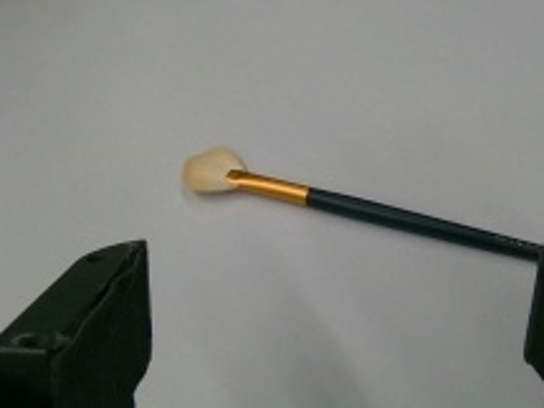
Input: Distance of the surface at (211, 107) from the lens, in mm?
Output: Around 259mm.
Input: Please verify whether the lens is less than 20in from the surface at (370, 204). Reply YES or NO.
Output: YES.
